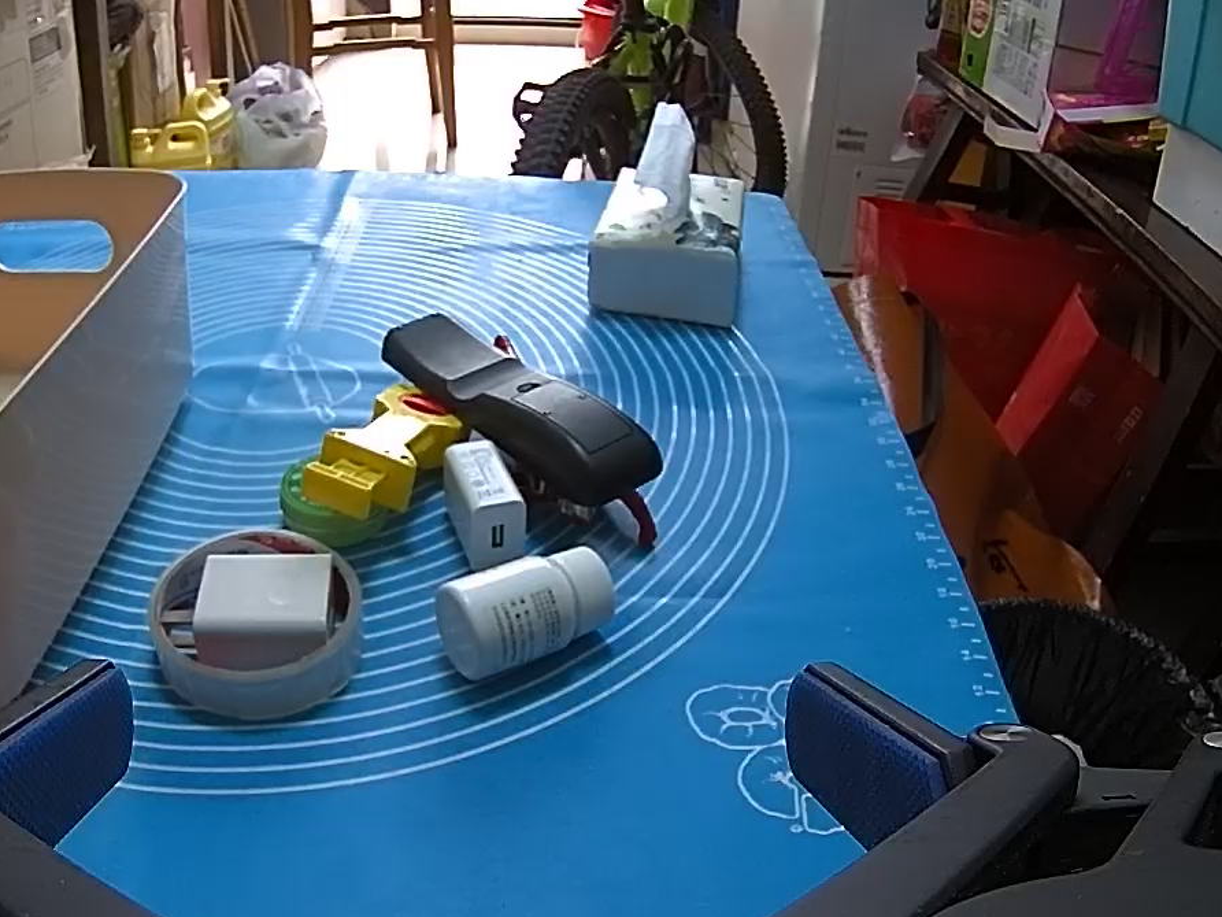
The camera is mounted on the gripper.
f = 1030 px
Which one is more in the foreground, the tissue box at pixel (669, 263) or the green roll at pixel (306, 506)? green roll
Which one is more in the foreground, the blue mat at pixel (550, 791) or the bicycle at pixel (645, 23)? blue mat
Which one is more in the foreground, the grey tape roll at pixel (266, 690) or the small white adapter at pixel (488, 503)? grey tape roll
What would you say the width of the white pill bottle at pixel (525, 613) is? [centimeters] 4
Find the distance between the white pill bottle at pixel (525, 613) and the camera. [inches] 14
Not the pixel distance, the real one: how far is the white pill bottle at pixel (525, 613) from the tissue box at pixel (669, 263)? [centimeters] 31
